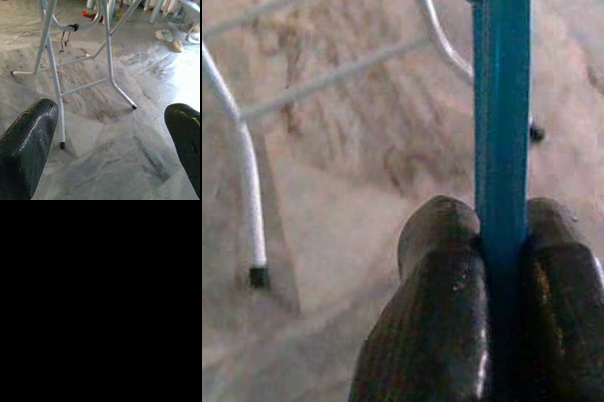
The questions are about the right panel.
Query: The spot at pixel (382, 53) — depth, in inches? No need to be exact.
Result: 32 in from the camera.
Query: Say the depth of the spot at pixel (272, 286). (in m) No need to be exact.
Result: Roughly 0.79 m.
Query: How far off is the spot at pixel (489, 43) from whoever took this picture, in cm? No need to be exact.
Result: Depth: 7 cm.
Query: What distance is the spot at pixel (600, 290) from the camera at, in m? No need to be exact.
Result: 0.06 m or so.
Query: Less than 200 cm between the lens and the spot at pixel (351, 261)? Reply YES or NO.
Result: YES
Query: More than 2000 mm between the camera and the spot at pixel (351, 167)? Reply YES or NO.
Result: NO
